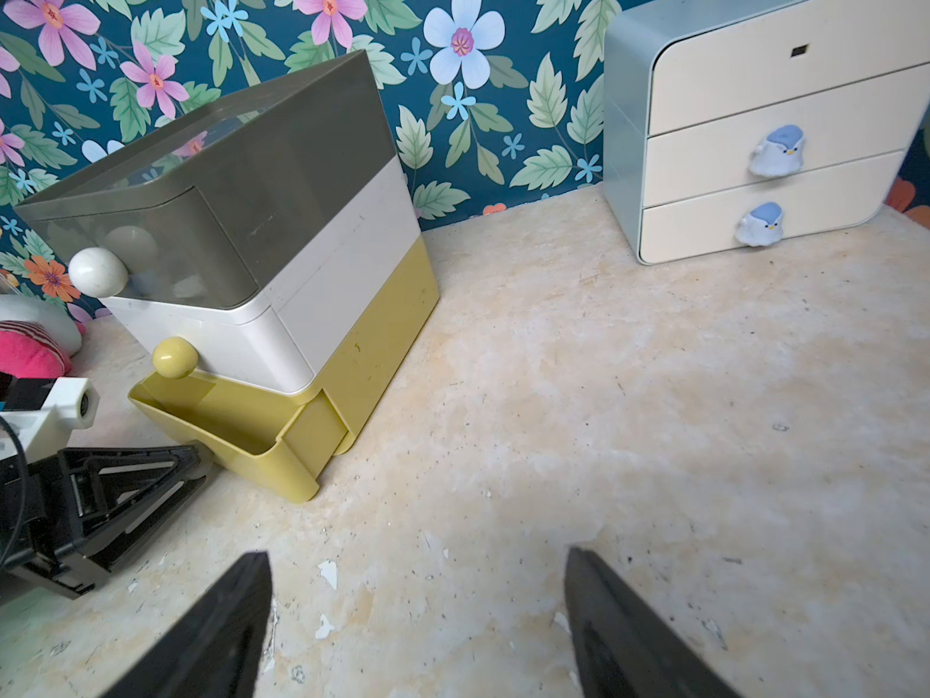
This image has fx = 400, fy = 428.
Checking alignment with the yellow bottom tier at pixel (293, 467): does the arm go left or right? left
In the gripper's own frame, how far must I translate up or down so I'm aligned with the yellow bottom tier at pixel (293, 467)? 106 mm down
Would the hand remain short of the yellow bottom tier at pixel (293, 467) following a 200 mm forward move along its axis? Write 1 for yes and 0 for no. 0
